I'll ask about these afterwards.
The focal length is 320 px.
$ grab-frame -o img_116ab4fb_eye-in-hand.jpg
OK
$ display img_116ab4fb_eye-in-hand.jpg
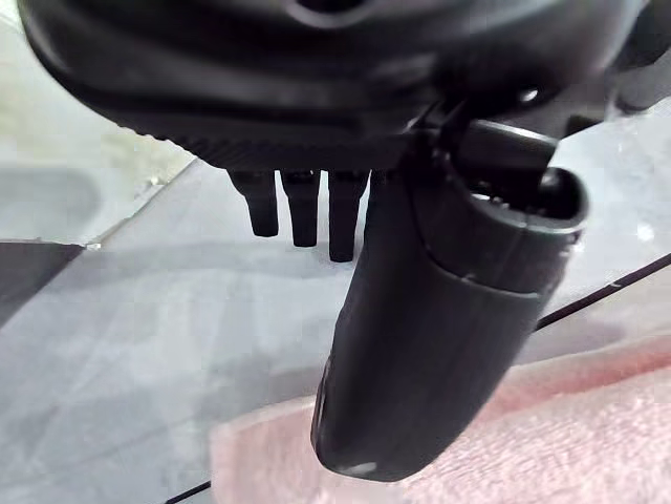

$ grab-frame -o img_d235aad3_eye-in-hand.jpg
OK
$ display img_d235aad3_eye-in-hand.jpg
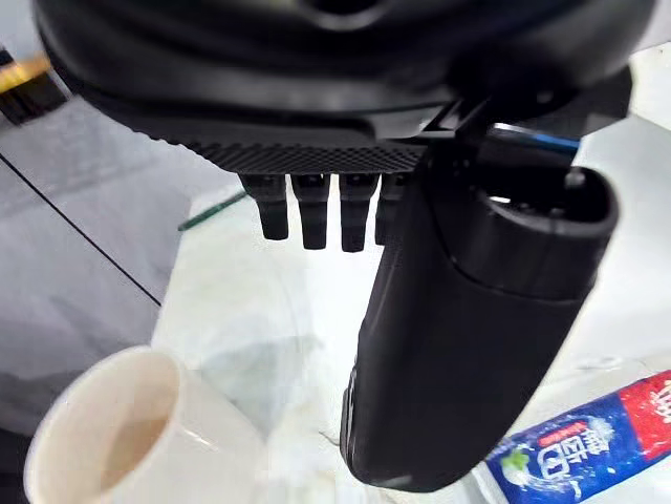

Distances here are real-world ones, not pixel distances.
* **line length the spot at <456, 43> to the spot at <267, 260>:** 37 centimetres
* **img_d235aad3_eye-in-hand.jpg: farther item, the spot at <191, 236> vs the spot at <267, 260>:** The spot at <191, 236>
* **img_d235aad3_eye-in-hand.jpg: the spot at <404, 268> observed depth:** 6 centimetres
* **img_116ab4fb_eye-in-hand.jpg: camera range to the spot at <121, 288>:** 30 centimetres
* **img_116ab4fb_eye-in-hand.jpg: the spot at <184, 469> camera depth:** 28 centimetres
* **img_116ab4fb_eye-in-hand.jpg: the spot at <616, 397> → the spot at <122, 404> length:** 38 centimetres
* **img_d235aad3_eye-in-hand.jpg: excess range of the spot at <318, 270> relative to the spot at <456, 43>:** 31 centimetres
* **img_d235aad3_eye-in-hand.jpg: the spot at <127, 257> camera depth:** 56 centimetres
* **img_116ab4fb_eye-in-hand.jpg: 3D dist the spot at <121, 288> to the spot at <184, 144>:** 30 centimetres
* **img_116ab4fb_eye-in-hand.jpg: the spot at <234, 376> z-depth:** 27 centimetres
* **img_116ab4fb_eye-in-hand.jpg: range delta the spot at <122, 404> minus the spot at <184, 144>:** 24 centimetres
